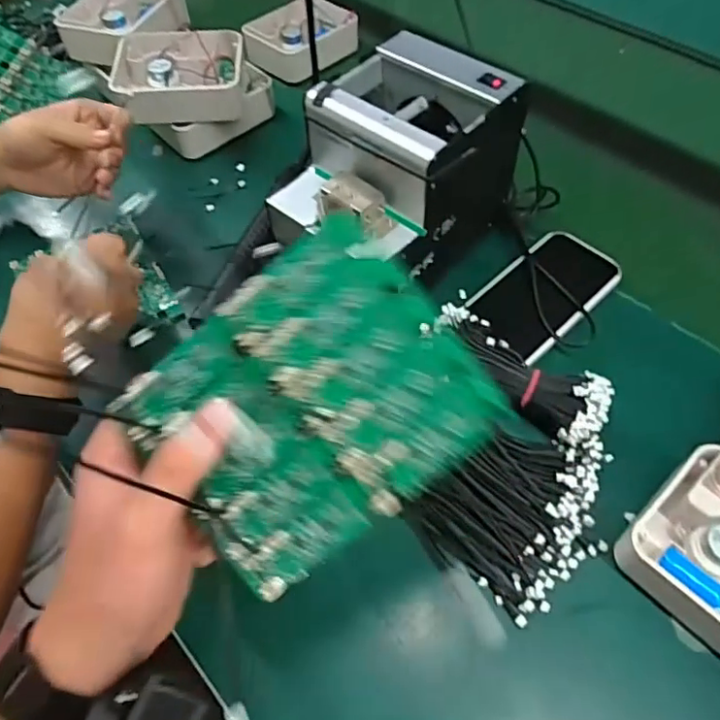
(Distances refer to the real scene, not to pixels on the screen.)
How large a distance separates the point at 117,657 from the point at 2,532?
0.486 ft

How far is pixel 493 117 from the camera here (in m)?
0.478

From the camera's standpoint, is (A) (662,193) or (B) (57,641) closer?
(B) (57,641)

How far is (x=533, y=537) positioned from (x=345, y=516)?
0.172 metres

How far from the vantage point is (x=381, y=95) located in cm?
48.6

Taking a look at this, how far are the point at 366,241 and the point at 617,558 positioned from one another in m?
0.280

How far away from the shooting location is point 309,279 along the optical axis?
255 millimetres

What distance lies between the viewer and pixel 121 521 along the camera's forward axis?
0.813 ft

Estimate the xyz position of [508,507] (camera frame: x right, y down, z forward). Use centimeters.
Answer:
(10.1, 10.0, 38.3)

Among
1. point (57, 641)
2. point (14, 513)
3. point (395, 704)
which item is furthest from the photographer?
point (395, 704)

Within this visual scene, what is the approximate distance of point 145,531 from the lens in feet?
0.797

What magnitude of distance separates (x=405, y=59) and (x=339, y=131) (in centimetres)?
9.1

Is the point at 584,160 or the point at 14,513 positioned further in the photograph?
the point at 584,160

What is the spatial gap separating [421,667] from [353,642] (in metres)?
0.054

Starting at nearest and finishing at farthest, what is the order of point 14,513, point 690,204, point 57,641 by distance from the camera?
point 57,641 < point 14,513 < point 690,204

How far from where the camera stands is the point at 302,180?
47.7 cm

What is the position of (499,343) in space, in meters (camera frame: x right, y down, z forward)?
(0.104, -0.013, 0.424)

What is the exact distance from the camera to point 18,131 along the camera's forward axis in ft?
1.594

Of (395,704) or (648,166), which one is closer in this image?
(395,704)

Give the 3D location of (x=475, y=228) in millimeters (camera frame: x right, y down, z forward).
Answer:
(105, -119, 513)

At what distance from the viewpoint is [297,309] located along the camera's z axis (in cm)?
25.7

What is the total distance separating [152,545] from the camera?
249mm

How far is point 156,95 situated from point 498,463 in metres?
0.485
